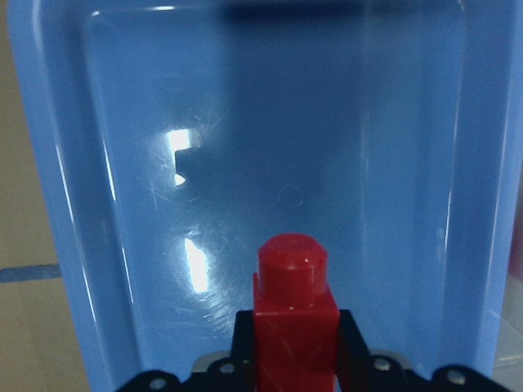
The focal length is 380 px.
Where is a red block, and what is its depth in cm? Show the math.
Pixel: (297, 312)
Endpoints: (254, 313), (338, 313)
Size in pixels = 338 - 254 = 84 px
Physical size ~ 3.0 cm
Depth = focal length * physical size / size in pixels = 380 * 3.0 / 84 = 13.6 cm
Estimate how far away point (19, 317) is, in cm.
25.9
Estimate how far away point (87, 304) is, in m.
0.23
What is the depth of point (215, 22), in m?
0.21
